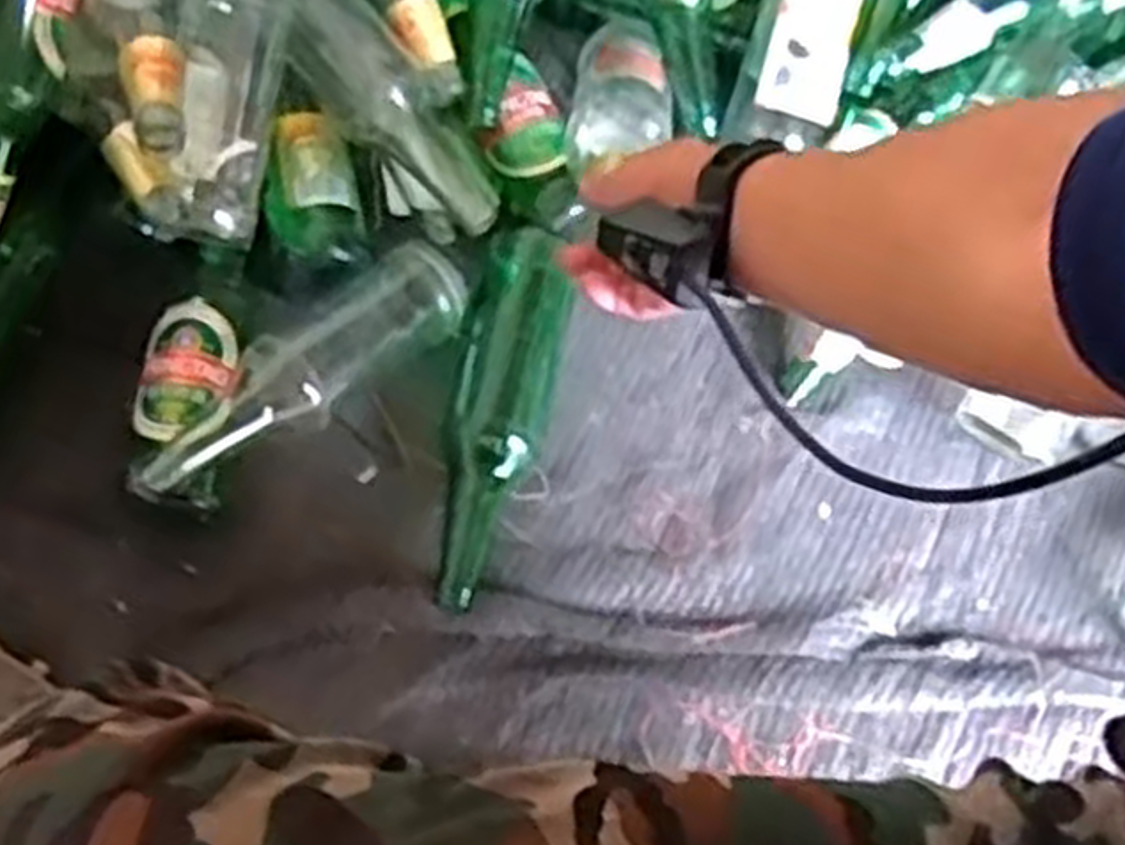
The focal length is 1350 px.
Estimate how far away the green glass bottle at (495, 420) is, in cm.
87.8
